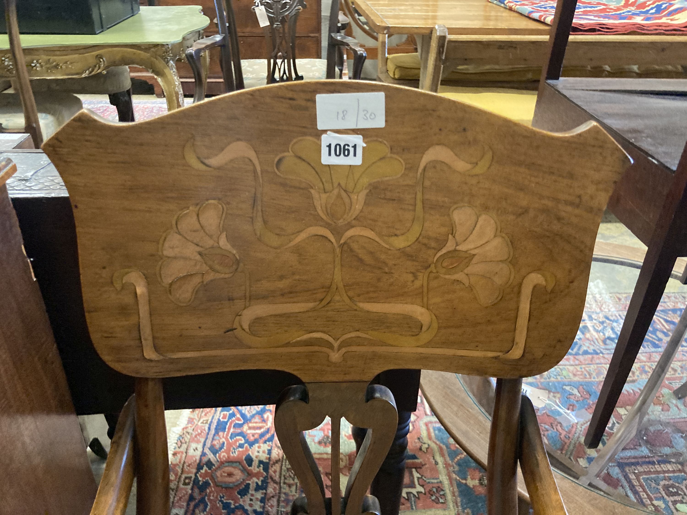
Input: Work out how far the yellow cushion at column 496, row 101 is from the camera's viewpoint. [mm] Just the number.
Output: 2314
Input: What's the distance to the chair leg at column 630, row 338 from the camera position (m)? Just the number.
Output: 1.154
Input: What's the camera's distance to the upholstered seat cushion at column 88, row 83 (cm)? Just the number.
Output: 240.1
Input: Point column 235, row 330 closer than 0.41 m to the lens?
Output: No
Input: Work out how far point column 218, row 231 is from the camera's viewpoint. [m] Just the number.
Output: 0.916
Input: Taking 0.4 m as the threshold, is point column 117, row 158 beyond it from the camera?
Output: Yes
